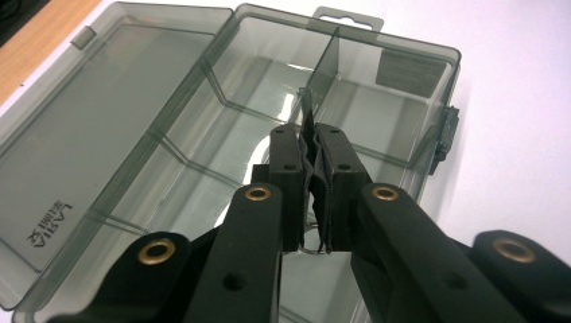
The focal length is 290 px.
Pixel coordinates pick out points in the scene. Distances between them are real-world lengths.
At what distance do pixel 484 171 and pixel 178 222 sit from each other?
0.565 feet

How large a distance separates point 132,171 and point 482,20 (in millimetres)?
247

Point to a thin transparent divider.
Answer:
[323,74]

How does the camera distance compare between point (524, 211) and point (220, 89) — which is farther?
point (220, 89)

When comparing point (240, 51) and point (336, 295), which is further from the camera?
point (240, 51)

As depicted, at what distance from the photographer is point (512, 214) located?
147mm

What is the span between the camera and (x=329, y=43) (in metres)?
0.157

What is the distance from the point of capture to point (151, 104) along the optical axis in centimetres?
20.2

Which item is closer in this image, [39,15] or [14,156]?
[14,156]

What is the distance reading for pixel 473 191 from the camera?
155 mm

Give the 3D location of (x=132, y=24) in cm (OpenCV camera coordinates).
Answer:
(-12.5, -11.2, 23.8)

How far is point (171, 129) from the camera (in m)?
0.168

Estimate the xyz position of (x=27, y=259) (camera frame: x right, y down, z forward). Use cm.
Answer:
(-14.1, 5.3, 15.9)

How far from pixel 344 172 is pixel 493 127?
0.444ft

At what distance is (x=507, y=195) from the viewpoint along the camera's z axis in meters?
0.151

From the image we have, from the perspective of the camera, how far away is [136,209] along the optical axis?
0.162m

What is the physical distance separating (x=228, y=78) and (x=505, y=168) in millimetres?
173

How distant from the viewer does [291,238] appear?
0.089 metres
